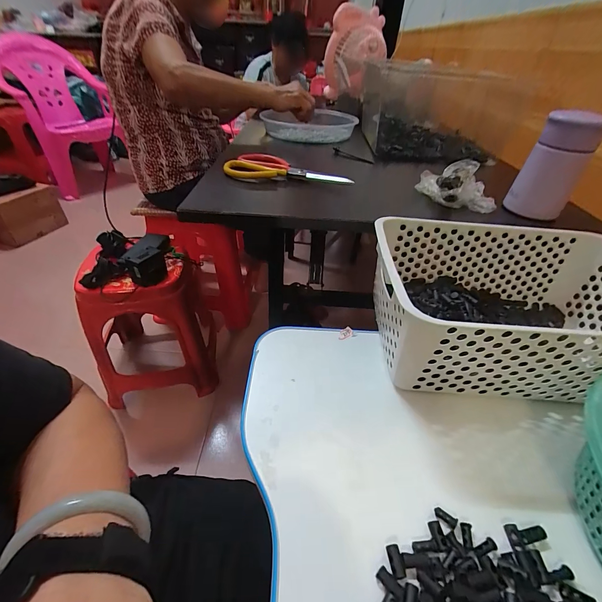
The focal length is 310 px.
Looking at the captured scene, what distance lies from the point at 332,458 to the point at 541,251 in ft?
1.32

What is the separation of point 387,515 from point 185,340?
76.1 cm

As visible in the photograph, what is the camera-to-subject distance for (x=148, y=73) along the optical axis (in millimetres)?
764

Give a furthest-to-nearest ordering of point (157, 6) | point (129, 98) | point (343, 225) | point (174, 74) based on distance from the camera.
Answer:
1. point (129, 98)
2. point (157, 6)
3. point (174, 74)
4. point (343, 225)

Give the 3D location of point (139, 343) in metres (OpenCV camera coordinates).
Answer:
(-0.620, 0.164, 1.174)

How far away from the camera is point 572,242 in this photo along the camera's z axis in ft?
1.37

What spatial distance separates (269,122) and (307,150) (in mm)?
109

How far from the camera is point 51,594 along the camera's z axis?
12.5cm

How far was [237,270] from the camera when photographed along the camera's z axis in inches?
52.34

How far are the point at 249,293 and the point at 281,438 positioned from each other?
1.18 m

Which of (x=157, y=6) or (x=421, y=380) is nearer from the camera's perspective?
(x=421, y=380)

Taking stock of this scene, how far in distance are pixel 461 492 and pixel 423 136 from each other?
0.79m

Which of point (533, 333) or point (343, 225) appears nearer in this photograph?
point (533, 333)

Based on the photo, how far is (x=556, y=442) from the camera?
294 mm

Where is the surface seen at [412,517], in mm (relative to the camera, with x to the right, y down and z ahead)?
(86, 167, 235)

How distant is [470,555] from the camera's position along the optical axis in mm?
216

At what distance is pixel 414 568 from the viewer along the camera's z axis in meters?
0.21

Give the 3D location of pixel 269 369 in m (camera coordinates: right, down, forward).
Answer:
(-0.034, 0.076, 0.336)

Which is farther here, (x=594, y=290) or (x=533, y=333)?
(x=594, y=290)

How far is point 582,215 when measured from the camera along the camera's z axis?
0.46 meters

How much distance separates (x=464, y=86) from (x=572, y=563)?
1016mm

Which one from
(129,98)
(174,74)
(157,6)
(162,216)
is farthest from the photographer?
(162,216)

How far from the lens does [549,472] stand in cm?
27.3
